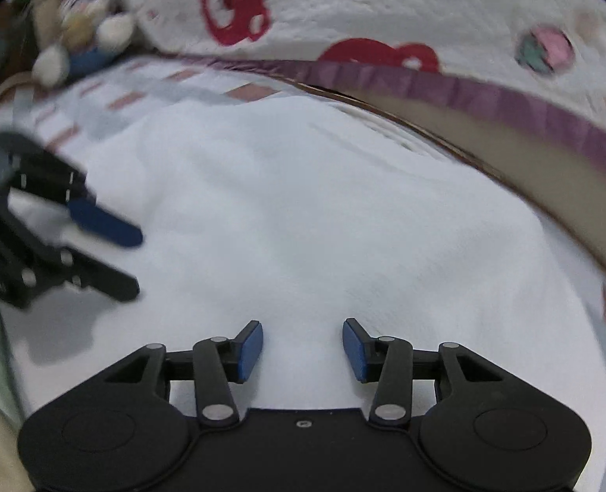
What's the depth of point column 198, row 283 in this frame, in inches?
I'd estimate 6.1 in.
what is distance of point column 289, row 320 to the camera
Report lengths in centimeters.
Depth: 14.2 cm.
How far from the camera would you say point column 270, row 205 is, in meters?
Depth: 0.189 m.
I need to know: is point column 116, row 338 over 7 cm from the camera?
yes
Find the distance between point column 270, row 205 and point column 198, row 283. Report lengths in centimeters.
Looks like 6.8 cm.
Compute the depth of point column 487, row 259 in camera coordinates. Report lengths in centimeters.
I'd estimate 14.4 cm.
